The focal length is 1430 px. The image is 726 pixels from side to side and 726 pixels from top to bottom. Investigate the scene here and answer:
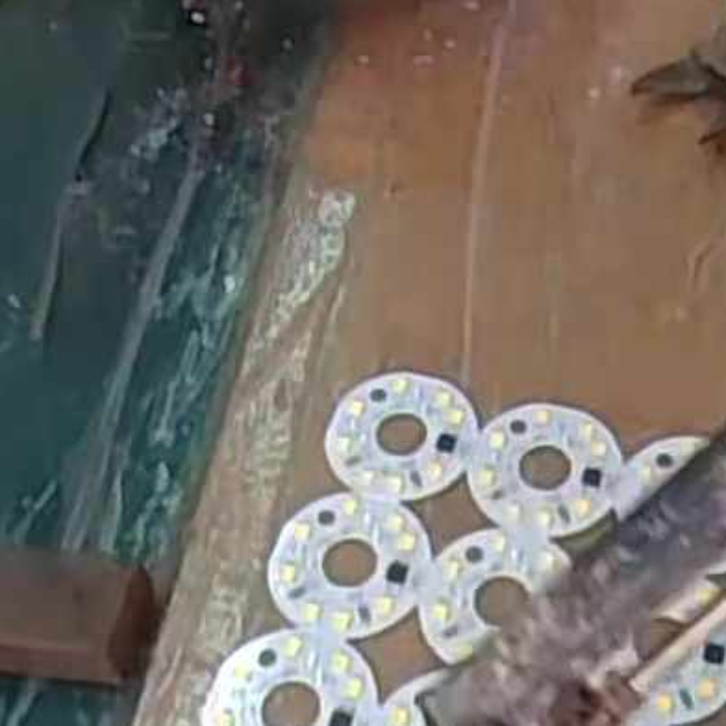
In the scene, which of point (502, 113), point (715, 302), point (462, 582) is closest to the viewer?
point (462, 582)

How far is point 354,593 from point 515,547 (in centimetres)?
3.2

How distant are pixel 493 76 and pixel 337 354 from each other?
9.7 centimetres

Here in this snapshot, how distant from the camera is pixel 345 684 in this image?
266 millimetres

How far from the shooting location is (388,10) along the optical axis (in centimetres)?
37.6

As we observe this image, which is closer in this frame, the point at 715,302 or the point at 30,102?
the point at 715,302

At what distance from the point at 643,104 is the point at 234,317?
0.114m

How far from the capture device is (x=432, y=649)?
26.9 cm

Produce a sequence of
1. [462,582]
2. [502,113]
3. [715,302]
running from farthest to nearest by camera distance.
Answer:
[502,113] → [715,302] → [462,582]

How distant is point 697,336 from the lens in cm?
30.2

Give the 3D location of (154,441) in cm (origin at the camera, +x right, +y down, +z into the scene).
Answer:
(-4.4, 1.6, 31.0)

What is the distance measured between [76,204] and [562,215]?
0.120 meters

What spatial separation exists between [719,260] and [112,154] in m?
0.155

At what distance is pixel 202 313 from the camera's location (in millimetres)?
331

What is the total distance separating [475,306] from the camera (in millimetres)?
313

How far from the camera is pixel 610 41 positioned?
1.196 ft

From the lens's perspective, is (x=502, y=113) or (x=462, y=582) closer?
(x=462, y=582)

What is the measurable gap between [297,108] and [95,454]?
0.359ft

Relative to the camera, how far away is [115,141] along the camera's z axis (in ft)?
1.208

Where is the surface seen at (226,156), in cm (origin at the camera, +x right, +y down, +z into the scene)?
(-3.4, -5.2, 36.1)

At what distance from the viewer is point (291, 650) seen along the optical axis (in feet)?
0.890

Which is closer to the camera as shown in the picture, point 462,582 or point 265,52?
point 462,582

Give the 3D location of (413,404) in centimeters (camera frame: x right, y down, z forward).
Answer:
(1.1, 0.9, 30.2)
